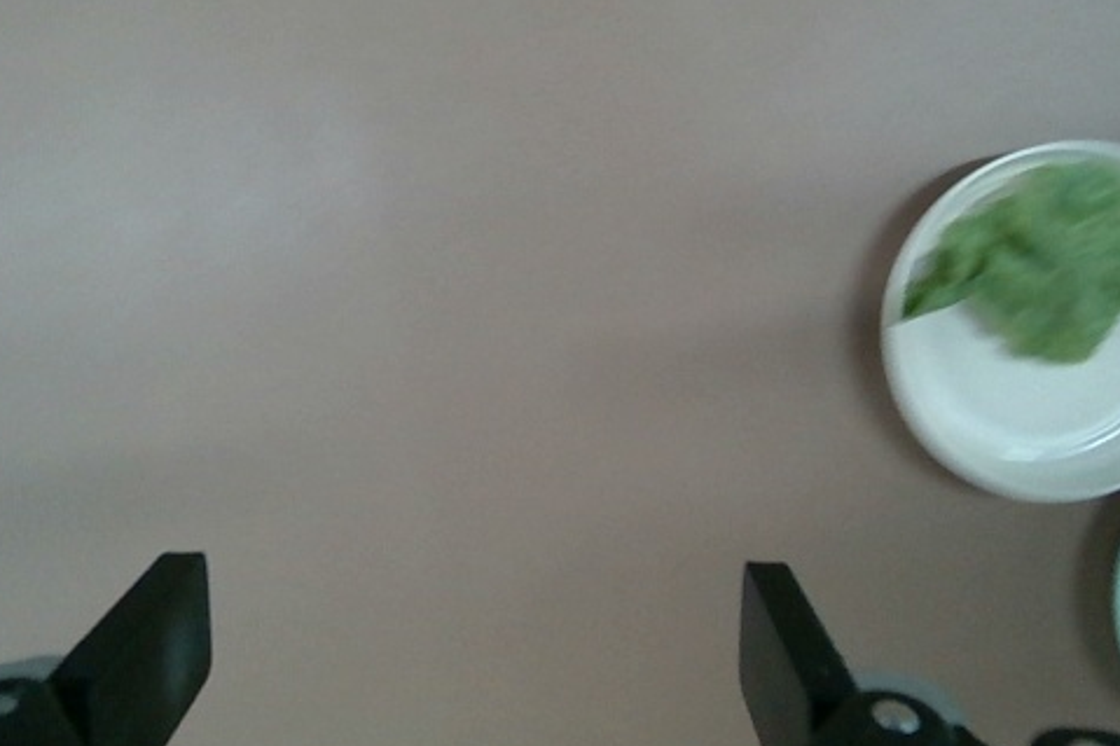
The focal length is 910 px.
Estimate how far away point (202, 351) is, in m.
0.522
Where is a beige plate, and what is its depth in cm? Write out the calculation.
Position in the image: (1041, 445)
Edges: (1065, 141), (1065, 501)
Span in pixels = 501 - 141 = 360 px
Actual span ≈ 20.2 cm
Distance = focal length * actual span / span in pixels = 910 * 20.2 / 360 = 51.1 cm
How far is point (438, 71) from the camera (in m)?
0.509
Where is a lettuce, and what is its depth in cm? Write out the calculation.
Position in the image: (1041, 260)
Edges: (973, 208), (1109, 333)
Span in pixels = sqrt((1109 - 973)^2 + (333 - 208)^2) = 185 px
Actual span ≈ 10.6 cm
Distance = focal length * actual span / span in pixels = 910 * 10.6 / 185 = 52.1 cm
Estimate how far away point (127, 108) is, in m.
0.511
